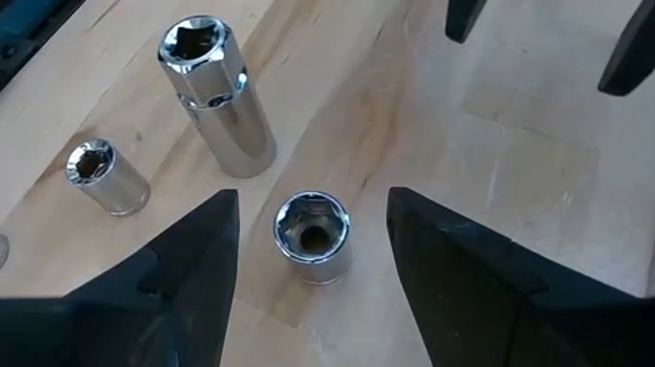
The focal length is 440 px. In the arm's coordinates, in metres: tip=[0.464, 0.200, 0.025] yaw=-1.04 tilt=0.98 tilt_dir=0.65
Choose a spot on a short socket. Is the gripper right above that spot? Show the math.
Short socket: pixel (311, 234)
Spot straight below the gripper: (319, 221)
Error right in the picture ≈ -0.003 m
Error up in the picture ≈ -0.002 m
Picture right, in the arm's axes = (cos(yaw), sin(yaw)) = (cos(-1.04), sin(-1.04)) = (0.506, -0.862)
Picture up, in the arm's axes = (-sin(yaw), cos(yaw)) = (0.862, 0.506)
Move = error right × picture right + error up × picture up = -0.003 × (0.506, -0.862) + (-0.002) × (0.862, 0.506) = (-0.003, 0.002) m
Target = tip + move = (0.464, 0.200) + (-0.003, 0.002) = (0.461, 0.202) m
Length of the move = √((-0.003)² + 0.002²) = 0.004 m
Lined up (within 0.02 m)? 0.004 < 0.02, so yes
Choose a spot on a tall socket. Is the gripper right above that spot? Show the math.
Tall socket: pixel (220, 90)
Spot straight below the gripper: (319, 221)
Error right in the picture ≈ -0.022 m
Error up in the picture ≈ 0.029 m
Picture right, in the arm's axes = (cos(yaw), sin(yaw)) = (cos(-1.04), sin(-1.04)) = (0.506, -0.862)
Picture up, in the arm's axes = (-sin(yaw), cos(yaw)) = (0.862, 0.506)
Move = error right × picture right + error up × picture up = -0.022 × (0.506, -0.862) + 0.029 × (0.862, 0.506) = (0.014, 0.034) m
Target = tip + move = (0.464, 0.200) + (0.014, 0.034) = (0.478, 0.234) m
Length of the move = √(0.014² + 0.034²) = 0.037 m
Lined up (within 0.02 m)? 0.037 ≥ 0.02, so no
